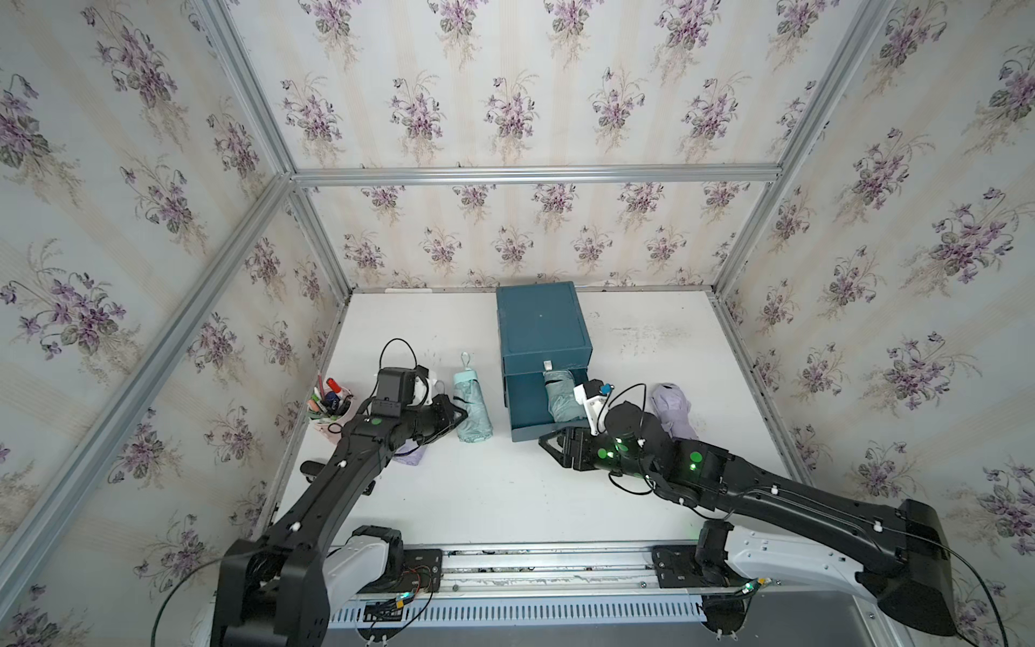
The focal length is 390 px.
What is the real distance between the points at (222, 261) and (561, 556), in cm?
85.3
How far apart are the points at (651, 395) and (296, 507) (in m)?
0.774
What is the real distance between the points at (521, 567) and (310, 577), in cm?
47.1
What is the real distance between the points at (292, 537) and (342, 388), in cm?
49.1
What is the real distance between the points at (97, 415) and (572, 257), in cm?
103.7
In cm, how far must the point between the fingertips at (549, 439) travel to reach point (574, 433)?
9.1
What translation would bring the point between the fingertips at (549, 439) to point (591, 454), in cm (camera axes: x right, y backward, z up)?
5.9, 9.1, 0.2
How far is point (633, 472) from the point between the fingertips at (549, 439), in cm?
17.6
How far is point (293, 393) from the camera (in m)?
0.979
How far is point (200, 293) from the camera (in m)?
0.681
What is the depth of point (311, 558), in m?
0.400
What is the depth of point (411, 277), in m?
1.235
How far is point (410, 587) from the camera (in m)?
0.717
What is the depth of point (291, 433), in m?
0.978
